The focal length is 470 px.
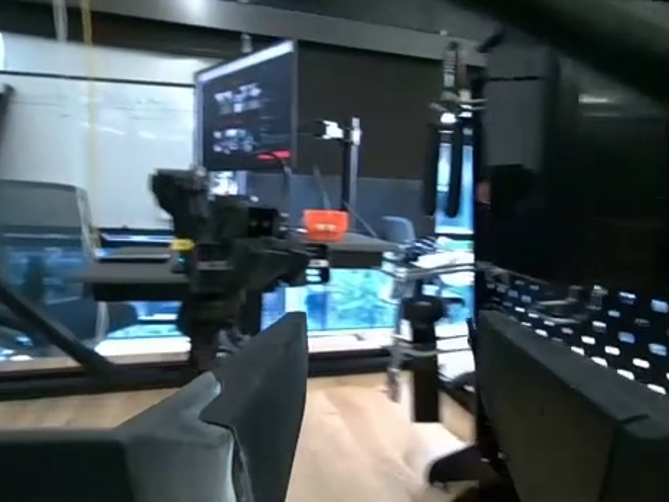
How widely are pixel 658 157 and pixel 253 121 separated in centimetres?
120.4

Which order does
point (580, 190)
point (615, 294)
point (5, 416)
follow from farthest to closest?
1. point (5, 416)
2. point (615, 294)
3. point (580, 190)

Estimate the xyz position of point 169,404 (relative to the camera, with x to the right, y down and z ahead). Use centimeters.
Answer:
(-2.3, 2.1, 6.5)

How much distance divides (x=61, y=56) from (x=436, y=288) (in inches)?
146.24

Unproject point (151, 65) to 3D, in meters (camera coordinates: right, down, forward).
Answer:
(-1.324, -1.347, 3.405)

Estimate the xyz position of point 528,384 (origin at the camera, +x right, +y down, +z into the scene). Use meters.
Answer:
(0.033, 0.023, 0.077)

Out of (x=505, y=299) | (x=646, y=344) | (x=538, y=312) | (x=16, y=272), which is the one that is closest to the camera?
(x=646, y=344)

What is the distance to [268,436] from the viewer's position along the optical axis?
7.4 cm

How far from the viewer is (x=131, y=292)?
1054mm

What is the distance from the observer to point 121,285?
104.9 cm

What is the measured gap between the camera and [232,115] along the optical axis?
1.411 m

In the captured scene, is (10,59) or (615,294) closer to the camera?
(615,294)

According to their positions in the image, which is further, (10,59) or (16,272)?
(10,59)

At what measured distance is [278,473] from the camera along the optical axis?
0.265 feet

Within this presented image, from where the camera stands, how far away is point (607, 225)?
0.237m

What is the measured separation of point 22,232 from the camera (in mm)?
2909

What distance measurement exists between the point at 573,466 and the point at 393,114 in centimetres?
356.8

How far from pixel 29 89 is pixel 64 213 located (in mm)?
958

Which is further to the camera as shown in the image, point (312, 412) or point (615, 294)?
point (312, 412)

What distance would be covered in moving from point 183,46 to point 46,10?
0.896 metres

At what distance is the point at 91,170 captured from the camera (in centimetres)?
336.3

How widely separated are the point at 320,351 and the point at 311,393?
0.151 metres

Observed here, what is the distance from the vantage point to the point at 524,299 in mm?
409
